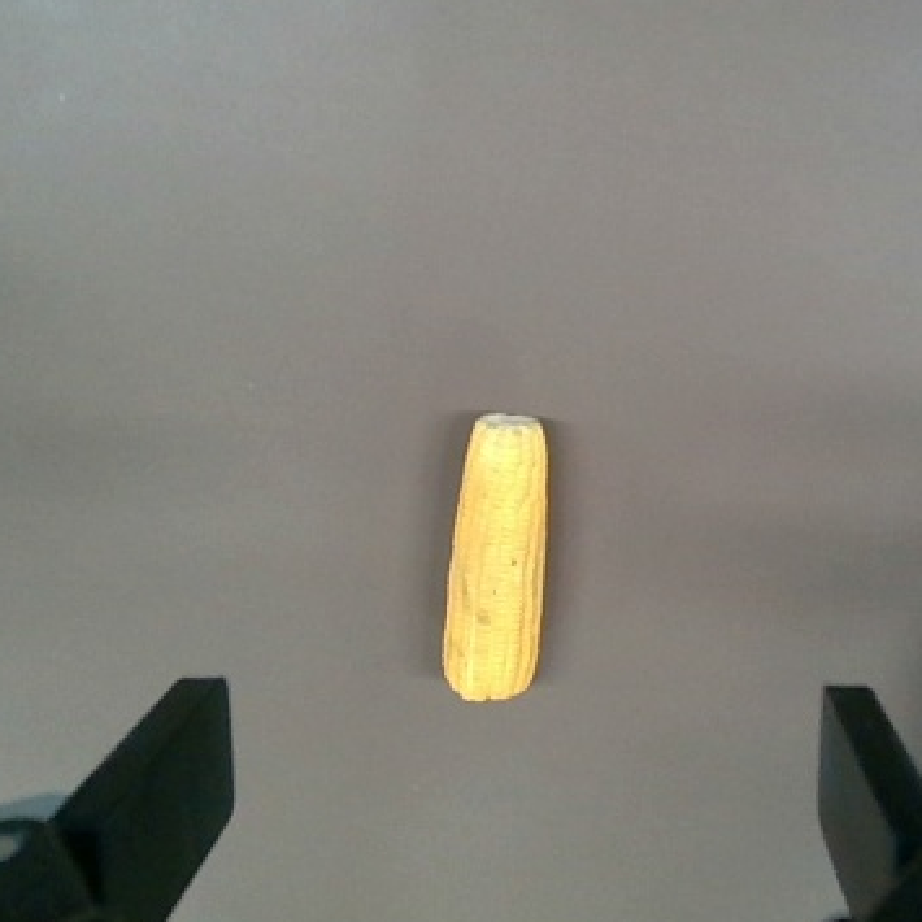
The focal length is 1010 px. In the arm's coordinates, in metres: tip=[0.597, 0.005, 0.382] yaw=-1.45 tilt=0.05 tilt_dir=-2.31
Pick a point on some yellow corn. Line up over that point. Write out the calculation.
Yellow corn: pixel (499, 544)
Spot straight below the gripper: (552, 346)
Gap right in the image ≈ -0.028 m
Gap up in the image ≈ -0.095 m
Image right, in the arm's axes = (cos(yaw), sin(yaw)) = (cos(-1.45), sin(-1.45)) = (0.121, -0.993)
Image up, in the arm's axes = (-sin(yaw), cos(yaw)) = (0.993, 0.121)
Move = gap right * image right + gap up * image up = -0.028 * (0.121, -0.993) + (-0.095) * (0.993, 0.121) = (-0.098, 0.016) m
New position = tip + move = (0.597, 0.005) + (-0.098, 0.016) = (0.499, 0.021) m
Length of the move = sqrt((-0.098)^2 + 0.016^2) = 0.099 m
Lined up to begin with (within 0.02 m)? 0.099 >= 0.02, so no
